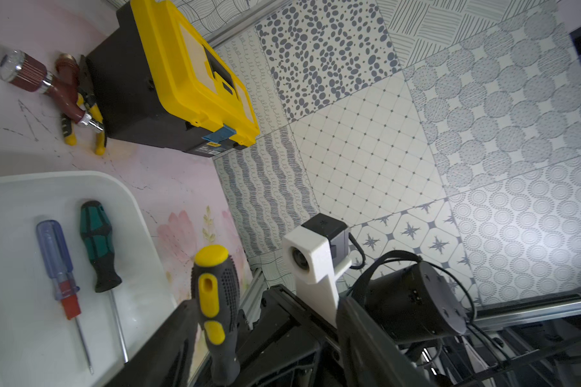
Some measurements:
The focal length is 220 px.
The black-and-yellow screwdriver at column 214, row 272 lies at roughly 10.9 cm from the camera.
I need to move sideways to line up with the black-and-yellow screwdriver at column 214, row 272, and the move is 2.7 cm left.
